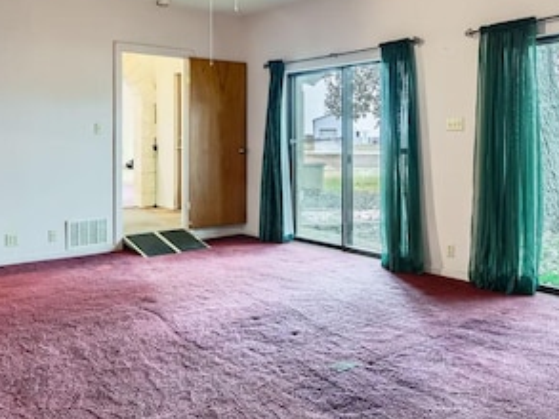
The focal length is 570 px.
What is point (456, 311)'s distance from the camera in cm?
401

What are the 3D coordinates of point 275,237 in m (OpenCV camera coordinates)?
(-0.05, 0.28, 6.48)

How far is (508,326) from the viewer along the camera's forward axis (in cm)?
371

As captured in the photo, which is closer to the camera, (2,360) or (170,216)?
(2,360)

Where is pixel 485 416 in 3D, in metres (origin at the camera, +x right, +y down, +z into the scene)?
(0.87, 0.86, 2.58)

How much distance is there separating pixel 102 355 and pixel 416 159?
3054mm

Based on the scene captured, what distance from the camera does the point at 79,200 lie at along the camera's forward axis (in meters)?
5.66

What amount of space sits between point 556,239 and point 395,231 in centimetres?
128

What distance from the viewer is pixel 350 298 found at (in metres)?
4.35

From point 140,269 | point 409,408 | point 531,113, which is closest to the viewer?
point 409,408

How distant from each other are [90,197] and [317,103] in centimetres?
260

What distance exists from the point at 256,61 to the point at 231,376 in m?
4.48

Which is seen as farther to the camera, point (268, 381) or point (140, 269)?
point (140, 269)

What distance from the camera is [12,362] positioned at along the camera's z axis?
3.09m

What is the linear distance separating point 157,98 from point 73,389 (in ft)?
22.6

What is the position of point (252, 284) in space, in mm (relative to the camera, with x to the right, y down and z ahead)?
(-221, 585, 4704)

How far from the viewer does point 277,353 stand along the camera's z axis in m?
3.27

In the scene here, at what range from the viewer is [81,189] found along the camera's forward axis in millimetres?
5658

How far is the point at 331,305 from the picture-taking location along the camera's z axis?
416 centimetres

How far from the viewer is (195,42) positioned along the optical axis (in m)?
6.30

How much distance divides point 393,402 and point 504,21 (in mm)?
3021

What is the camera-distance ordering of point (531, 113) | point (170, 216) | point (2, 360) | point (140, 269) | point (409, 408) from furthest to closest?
1. point (170, 216)
2. point (140, 269)
3. point (531, 113)
4. point (2, 360)
5. point (409, 408)
